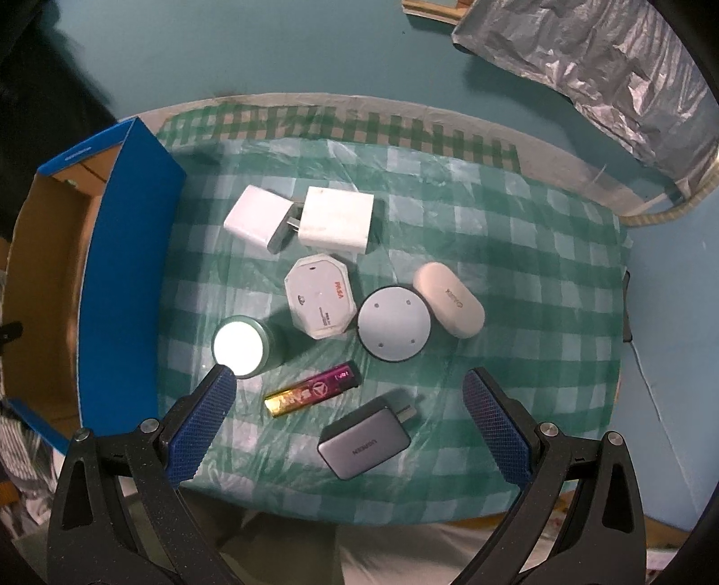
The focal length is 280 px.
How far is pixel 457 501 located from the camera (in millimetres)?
201

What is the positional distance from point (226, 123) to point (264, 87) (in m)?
0.157

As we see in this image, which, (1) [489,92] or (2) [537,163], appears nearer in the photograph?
(1) [489,92]

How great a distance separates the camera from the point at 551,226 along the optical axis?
249mm

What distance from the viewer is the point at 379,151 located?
0.862 feet

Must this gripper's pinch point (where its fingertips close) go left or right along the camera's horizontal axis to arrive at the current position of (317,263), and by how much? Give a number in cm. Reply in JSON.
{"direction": "left", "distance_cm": 2.6}

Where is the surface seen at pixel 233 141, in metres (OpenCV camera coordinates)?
(-0.130, -0.169, 0.263)

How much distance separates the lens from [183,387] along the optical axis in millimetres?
221

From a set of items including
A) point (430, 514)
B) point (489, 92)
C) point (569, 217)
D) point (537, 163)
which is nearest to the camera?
point (430, 514)

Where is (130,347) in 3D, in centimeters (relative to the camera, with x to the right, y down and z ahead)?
(-19.1, 4.9, 18.4)

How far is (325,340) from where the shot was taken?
0.758ft

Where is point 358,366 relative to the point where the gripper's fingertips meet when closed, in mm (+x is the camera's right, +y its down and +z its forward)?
(7, 27, 98)

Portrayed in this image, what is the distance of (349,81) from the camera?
0.556 m

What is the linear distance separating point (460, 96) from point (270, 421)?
0.771 m

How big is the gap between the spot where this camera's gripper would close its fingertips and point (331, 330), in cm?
8.6

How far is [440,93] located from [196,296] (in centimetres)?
69.9

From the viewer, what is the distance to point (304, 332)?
21.5cm

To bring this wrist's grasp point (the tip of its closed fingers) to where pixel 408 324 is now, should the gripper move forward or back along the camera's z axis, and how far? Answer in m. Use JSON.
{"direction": "forward", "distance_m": 0.077}

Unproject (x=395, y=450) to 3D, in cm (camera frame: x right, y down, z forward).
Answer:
(3.5, 11.9, 18.1)

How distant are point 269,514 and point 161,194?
1.095 ft

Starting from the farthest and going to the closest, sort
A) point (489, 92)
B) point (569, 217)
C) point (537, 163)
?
point (537, 163), point (489, 92), point (569, 217)

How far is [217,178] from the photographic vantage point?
25.7 centimetres

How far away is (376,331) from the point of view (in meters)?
0.206

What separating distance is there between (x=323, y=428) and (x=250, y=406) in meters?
0.067

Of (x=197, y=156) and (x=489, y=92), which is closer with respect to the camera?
(x=197, y=156)

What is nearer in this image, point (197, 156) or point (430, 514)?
point (430, 514)

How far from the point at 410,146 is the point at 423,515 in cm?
74.1
